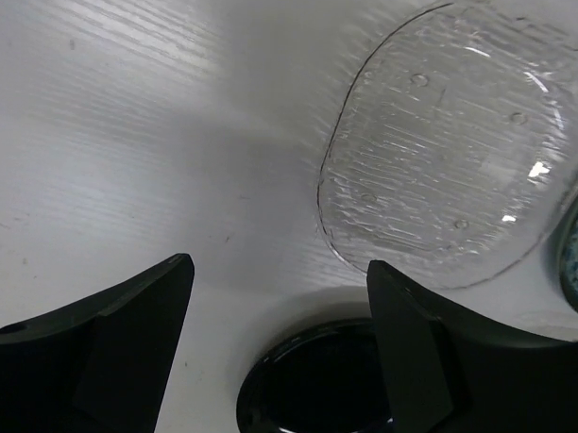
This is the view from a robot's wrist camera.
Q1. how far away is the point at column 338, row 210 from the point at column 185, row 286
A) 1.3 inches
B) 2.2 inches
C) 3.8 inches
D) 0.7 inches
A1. C) 3.8 inches

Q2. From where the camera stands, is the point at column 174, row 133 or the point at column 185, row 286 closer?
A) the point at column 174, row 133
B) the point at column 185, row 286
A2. B) the point at column 185, row 286

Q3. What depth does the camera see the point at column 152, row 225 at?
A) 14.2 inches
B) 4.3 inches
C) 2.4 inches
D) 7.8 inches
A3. D) 7.8 inches

